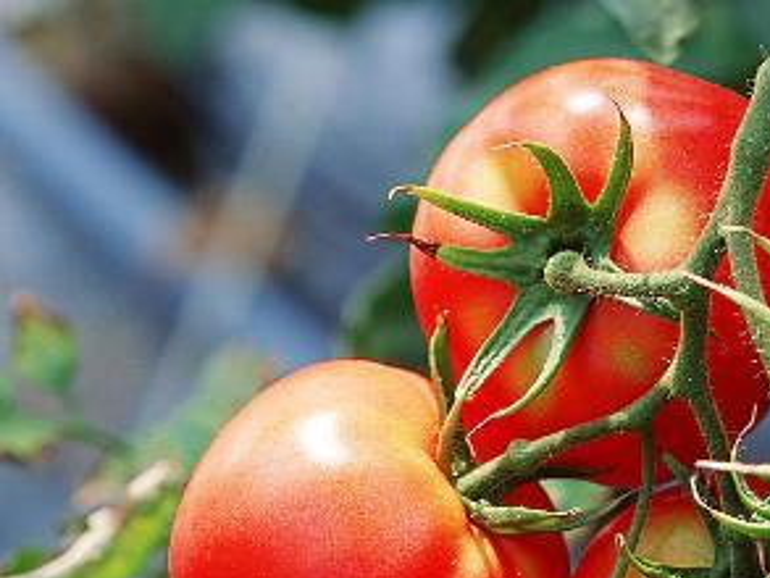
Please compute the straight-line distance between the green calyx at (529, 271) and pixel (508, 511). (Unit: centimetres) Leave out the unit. 4.2
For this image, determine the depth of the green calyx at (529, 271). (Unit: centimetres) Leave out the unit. 50.8
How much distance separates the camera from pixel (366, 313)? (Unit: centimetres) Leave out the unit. 72.0
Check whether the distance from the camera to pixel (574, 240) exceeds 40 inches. No.
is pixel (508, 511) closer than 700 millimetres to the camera Yes.
